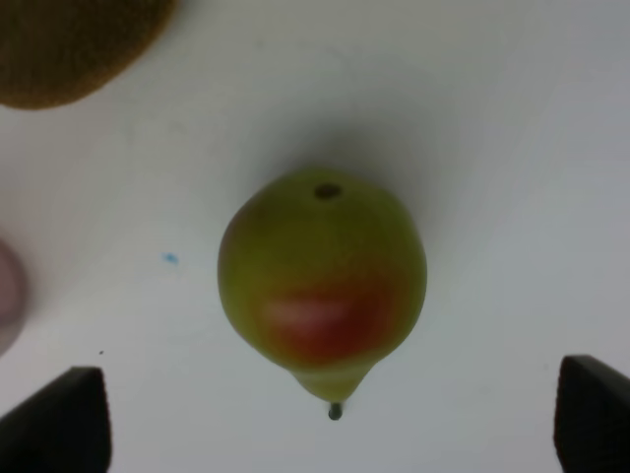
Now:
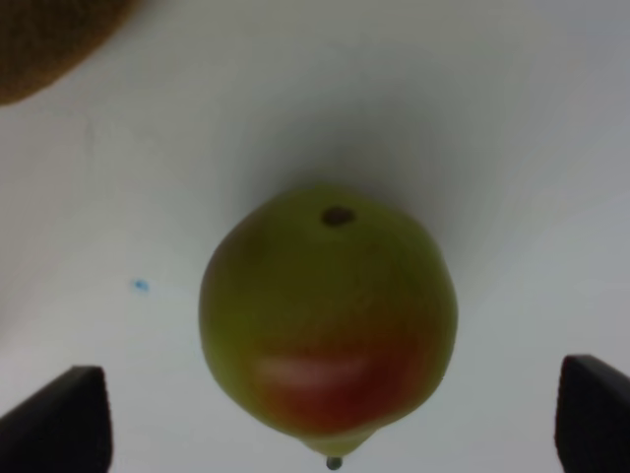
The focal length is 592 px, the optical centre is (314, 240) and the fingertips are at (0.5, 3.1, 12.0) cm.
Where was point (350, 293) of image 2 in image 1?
[336, 250]
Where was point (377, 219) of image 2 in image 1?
[359, 194]
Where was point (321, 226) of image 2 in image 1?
[314, 198]
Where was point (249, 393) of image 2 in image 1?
[256, 330]
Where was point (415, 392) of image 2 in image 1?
[391, 331]
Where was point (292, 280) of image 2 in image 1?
[289, 240]
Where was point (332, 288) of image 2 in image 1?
[321, 246]
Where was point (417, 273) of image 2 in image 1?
[391, 236]
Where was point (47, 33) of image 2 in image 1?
[100, 46]
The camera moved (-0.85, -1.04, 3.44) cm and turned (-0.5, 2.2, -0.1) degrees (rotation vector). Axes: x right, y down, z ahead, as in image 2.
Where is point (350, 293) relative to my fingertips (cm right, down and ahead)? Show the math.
In image 1: (336, 250)
Lens distortion: small
Corrected for the turn = (336, 250) rotated by (0.5, -2.2, 0.1) degrees = (313, 245)
Shift in y = 245 - 293 = -48 px
Pixels from centre = 245 - 240 = 5 px
Depth = (focal length · move down - pixels from centre · move ahead) / shift = (592 · (-1.04) - 5 · 3.44) / (-48) = (-615.68 - 17.2) / (-48) = -632.88 / (-48) = 13.2 cm
Right of the camera = (x - centre x) · depth / focal length = (350 - 314) · 13.2 / 592 = 0.8 cm
Down from the camera = (y - centre y) · depth / focal length = (293 - 240) · 13.2 / 592 = 1.2 cm
Offset = (right, down, depth) - fingertips = (0.8, 1.2, 13.2) - (0.5, 3.1, 12.0) = (0.3, -1.9, 1.2) cm
Between the fingers? no
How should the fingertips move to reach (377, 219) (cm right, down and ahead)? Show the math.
In image 1: (359, 194)
Lens distortion: small
Corrected for the turn = (359, 194) rotated by (0.5, -2.2, 0.1) degrees = (336, 189)
Shift in x = 336 - 377 = -41 px
Pixels from centre = 336 - 314 = 22 px
Depth = (focal length · move right - pixels from centre · move ahead) / shift = (592 · (-0.85) - 22 · 3.44) / (-41) = (-503.2 - 75.68) / (-41) = -578.88 / (-41) = 14.1 cm
Right of the camera = (x - centre x) · depth / focal length = (377 - 314) · 14.1 / 592 = 1.5 cm
Down from the camera = (y - centre y) · depth / focal length = (219 - 240) · 14.1 / 592 = -0.5 cm
Offset = (right, down, depth) - fingertips = (1.5, -0.5, 14.1) - (0.5, 3.1, 12.0) = (1.0, -3.6, 2.1) cm
Between the fingers? no
